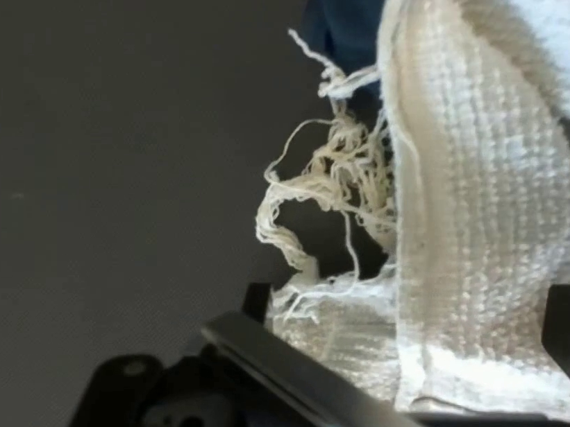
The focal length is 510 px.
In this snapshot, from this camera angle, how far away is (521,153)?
0.426 ft

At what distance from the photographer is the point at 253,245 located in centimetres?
22.6

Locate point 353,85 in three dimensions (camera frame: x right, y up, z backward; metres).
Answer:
(0.025, 0.047, -0.189)

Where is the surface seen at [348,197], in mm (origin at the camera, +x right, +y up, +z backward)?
(26, 6, -207)

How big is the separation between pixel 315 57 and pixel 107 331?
0.16 metres

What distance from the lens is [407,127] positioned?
0.437 feet

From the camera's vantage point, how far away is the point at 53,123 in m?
0.22

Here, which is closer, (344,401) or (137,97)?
(344,401)

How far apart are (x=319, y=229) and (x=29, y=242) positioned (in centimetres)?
13.4

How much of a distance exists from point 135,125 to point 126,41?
33 mm

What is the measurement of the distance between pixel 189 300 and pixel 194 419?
0.13 metres

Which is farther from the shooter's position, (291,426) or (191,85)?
(191,85)

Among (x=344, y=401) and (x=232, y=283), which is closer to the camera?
(x=344, y=401)

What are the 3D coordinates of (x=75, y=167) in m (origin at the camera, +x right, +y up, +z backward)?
(-0.091, 0.020, -0.228)

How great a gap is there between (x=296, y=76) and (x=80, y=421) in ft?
0.50

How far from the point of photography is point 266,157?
0.21 meters

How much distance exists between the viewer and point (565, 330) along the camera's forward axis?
14.5cm

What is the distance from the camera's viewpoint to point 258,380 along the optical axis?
0.10 meters

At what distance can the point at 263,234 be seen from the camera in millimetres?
221

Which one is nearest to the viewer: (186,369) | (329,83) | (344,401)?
(344,401)

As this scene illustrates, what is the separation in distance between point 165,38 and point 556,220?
157mm

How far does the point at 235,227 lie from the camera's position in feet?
0.74

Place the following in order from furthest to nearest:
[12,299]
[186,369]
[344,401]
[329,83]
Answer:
[12,299], [329,83], [186,369], [344,401]
